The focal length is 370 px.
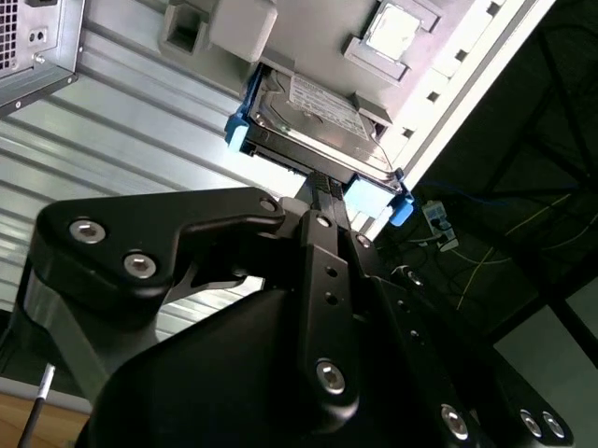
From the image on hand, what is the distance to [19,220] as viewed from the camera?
423mm

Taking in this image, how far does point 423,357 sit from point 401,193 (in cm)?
15.5

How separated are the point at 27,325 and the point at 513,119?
136.8cm

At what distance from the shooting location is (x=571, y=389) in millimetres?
1470

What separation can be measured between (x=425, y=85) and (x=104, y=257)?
33.4 cm

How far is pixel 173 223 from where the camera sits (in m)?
0.09

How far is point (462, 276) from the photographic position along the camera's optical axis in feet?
5.09

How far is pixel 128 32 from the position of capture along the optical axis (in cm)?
31.2

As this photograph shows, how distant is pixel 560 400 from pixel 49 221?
196.5cm

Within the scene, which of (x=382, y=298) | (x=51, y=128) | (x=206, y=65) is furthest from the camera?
(x=51, y=128)

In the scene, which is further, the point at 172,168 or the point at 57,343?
the point at 172,168

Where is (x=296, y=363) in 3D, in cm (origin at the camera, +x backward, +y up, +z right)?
(-6.5, -2.5, 0.0)

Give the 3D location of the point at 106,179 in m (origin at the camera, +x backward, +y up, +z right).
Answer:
(-0.393, 0.045, -0.204)

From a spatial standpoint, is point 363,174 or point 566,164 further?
point 566,164

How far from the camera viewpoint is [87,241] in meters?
0.07

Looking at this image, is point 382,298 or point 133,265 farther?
point 382,298

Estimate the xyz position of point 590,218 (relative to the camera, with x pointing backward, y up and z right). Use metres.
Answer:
(-1.389, 0.012, 1.111)

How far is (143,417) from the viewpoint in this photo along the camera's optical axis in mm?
52

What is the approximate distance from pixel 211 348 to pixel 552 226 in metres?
1.67

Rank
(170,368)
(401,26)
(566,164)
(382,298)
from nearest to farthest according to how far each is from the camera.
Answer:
(170,368)
(382,298)
(401,26)
(566,164)

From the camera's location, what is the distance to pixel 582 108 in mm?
1157

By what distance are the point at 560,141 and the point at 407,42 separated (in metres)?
1.19

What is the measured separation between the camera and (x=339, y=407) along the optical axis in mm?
60
